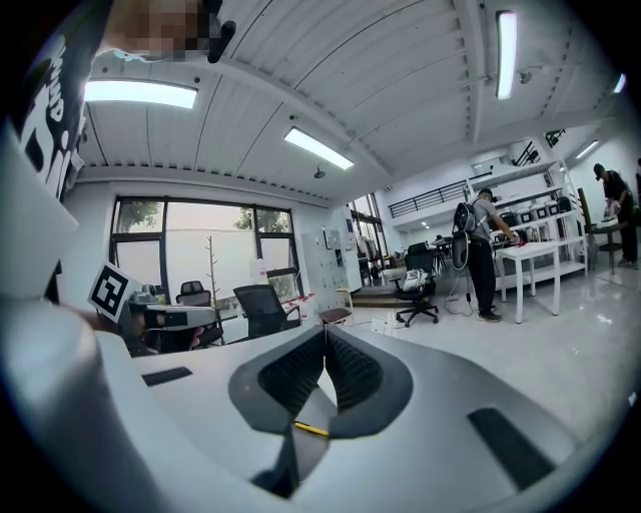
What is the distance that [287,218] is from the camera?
3.754 meters

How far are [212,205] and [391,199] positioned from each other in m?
5.282

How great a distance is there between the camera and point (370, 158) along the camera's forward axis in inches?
92.93

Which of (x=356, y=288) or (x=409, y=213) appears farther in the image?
(x=409, y=213)

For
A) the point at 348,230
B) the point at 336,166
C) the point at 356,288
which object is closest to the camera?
the point at 336,166

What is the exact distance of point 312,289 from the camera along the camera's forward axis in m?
3.339

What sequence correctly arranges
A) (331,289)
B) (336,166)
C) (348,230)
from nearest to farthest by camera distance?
1. (336,166)
2. (331,289)
3. (348,230)

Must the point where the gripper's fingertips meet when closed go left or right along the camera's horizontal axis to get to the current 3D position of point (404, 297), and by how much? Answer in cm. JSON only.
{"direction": "right", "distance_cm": 112.7}

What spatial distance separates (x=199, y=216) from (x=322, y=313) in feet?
9.094

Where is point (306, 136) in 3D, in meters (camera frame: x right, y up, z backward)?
(-0.193, 1.382, -1.527)

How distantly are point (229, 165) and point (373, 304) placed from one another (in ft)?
12.403

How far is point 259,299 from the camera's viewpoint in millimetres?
1398

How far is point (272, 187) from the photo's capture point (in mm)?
3053

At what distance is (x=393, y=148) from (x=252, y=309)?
339.3 centimetres

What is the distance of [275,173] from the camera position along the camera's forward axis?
268.4cm

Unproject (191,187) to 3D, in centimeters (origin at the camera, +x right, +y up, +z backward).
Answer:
(-228.7, 114.5, -202.3)

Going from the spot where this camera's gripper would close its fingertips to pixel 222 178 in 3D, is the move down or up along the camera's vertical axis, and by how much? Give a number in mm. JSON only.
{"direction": "up", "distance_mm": 1415}

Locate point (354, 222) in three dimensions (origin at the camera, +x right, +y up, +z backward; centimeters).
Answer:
(106.6, 106.5, -513.2)

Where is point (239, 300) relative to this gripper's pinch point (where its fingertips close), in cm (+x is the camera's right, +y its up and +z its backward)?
(-84.7, -42.3, -129.6)

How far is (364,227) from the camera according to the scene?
16.749ft

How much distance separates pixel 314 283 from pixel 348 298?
0.905 m

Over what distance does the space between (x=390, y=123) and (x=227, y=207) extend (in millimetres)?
3303

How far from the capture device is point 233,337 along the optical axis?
2.138m

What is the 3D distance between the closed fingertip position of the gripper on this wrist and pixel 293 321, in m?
1.769

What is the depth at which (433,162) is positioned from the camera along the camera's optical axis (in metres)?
2.459

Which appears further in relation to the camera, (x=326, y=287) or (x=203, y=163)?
(x=326, y=287)

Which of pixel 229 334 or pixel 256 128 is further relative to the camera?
pixel 229 334
